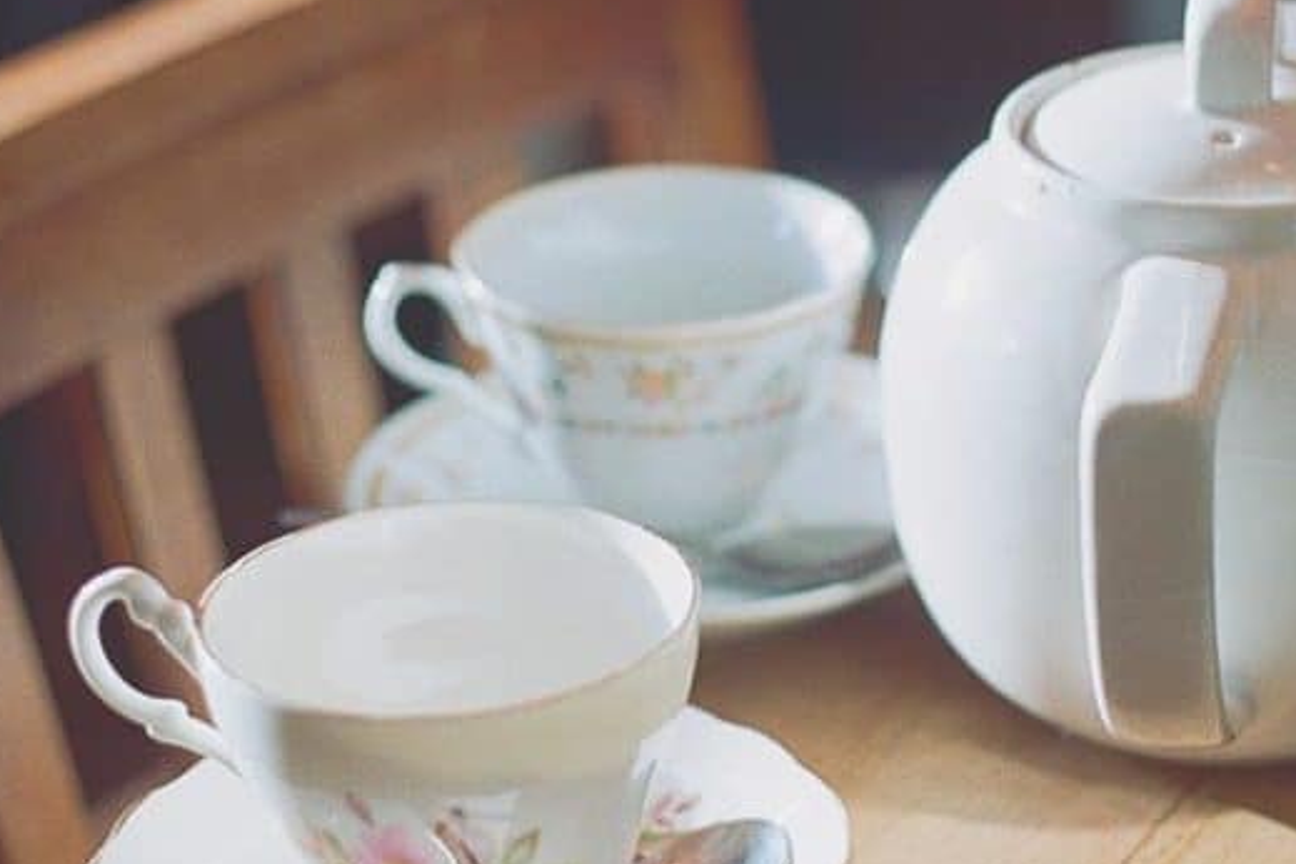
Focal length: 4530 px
Seen from the camera, which is farther off, the teapot lid or the second teacup and saucer at pixel column 785, row 508?
[A] the second teacup and saucer [B] the teapot lid
A
If I'm looking through this camera, how far away is the floral teacup at pixel column 430, row 715?
[A] 57.8 in [B] 31.9 in [C] 9.7 in [D] 17.6 in
B
Work out how far the white teapot is from the camera's viewpoint.
[A] 19.7 in [B] 34.6 in
B
